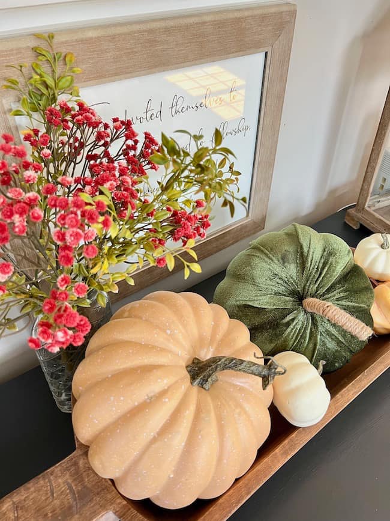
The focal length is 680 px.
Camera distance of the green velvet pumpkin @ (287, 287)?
0.811 m
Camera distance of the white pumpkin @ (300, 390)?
0.724 m
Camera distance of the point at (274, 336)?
0.789 m
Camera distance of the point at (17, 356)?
0.843 m
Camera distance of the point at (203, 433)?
0.639 m
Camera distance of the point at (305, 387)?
0.726 m
